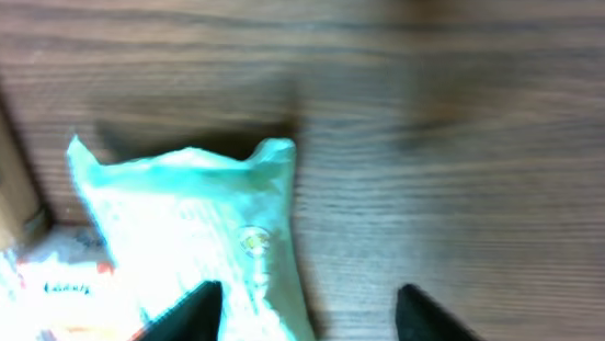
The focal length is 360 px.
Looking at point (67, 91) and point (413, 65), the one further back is point (67, 91).
